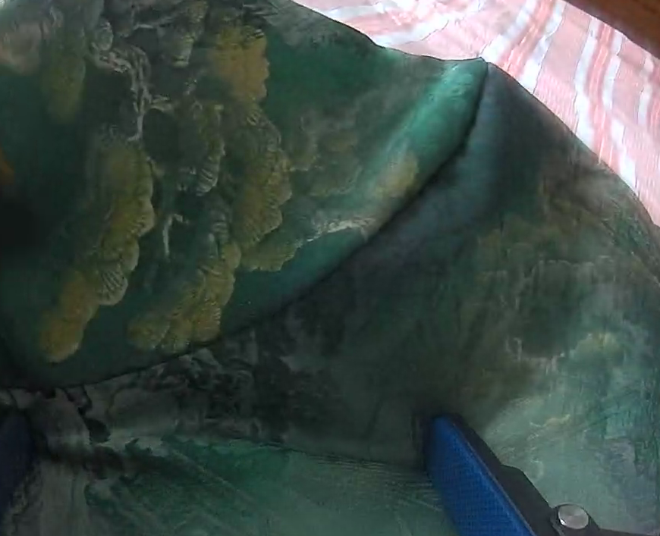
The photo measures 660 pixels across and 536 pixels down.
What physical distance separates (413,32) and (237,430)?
2.169 ft

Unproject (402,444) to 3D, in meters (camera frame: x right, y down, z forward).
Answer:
(0.023, 0.052, 0.133)

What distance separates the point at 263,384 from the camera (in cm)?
12.7

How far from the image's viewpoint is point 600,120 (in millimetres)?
683

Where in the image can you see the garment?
[221,231]

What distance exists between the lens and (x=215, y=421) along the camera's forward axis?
0.404 ft

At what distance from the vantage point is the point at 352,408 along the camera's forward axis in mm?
132

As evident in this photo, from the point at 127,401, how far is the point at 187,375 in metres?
0.018

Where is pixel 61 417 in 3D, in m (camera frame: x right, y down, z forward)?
(-0.071, 0.041, 0.108)

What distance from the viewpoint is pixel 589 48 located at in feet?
3.248

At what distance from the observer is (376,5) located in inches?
26.89

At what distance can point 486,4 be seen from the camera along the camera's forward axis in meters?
0.990

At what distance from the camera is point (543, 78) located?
72.9 cm
